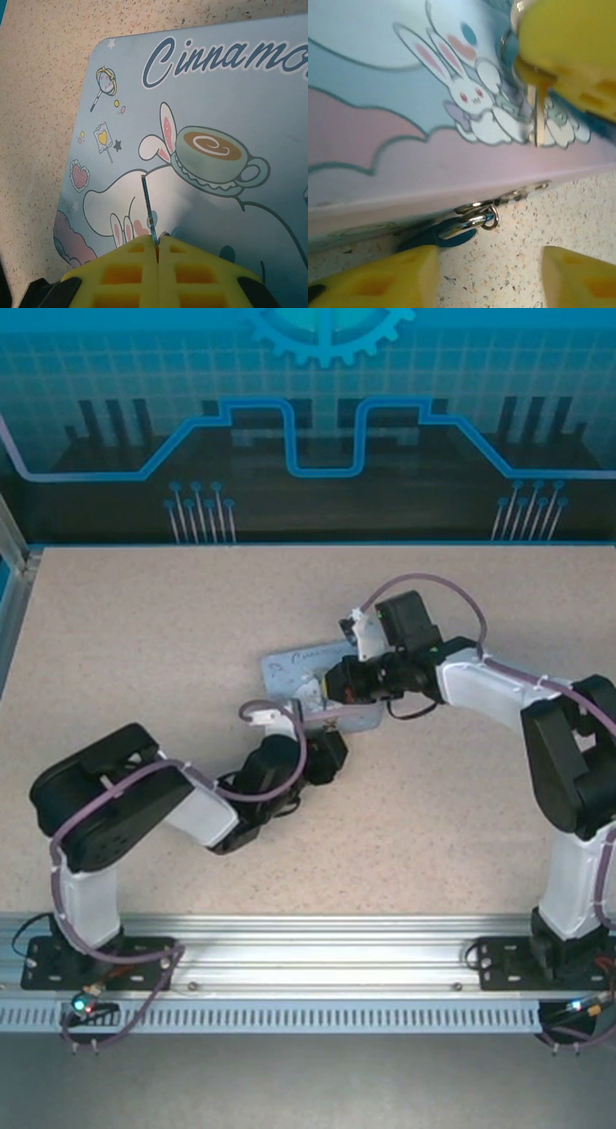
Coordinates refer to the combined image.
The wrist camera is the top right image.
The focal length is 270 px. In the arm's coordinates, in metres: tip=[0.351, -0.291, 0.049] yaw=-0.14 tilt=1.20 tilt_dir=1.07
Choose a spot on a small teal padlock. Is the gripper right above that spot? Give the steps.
Small teal padlock: at (432, 236)
Going straight down, the gripper lands at: (429, 274)
Offset right in the image ≈ -0.007 m
Offset up in the image ≈ 0.013 m
Image right, in the arm's axes = (cos(yaw), sin(yaw)) = (cos(-0.14), sin(-0.14)) = (0.990, -0.140)
Image up, in the arm's axes = (-sin(yaw), cos(yaw)) = (0.140, 0.990)
Move = offset right · image right + offset up · image up = -0.007 · (0.990, -0.140) + 0.013 · (0.140, 0.990) = (-0.005, 0.014) m
Target = tip + move = (0.351, -0.291) + (-0.005, 0.014) = (0.346, -0.277) m
Distance to move = √((-0.005)² + 0.014²) = 0.015 m
Lined up (within 0.02 m)? 0.015 < 0.02, so yes
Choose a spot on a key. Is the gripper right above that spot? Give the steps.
Key: at (537, 119)
Going straight down, the gripper lands at: (429, 274)
Offset right in the image ≈ -0.019 m, ignoring height (the point only appears right of the landing spot because of the viewpoint)
Offset up in the image ≈ 0.028 m
Image right, in the arm's axes = (cos(yaw), sin(yaw)) = (cos(-0.14), sin(-0.14)) = (0.990, -0.140)
Image up, in the arm's axes = (-sin(yaw), cos(yaw)) = (0.140, 0.990)
Move = offset right · image right + offset up · image up = -0.019 · (0.990, -0.140) + 0.028 · (0.140, 0.990) = (-0.015, 0.030) m
Target = tip + move = (0.351, -0.291) + (-0.015, 0.030) = (0.336, -0.261) m
Distance to move = √((-0.015)² + 0.030²) = 0.034 m
Lined up (within 0.02 m)? 0.034 ≥ 0.02, so no
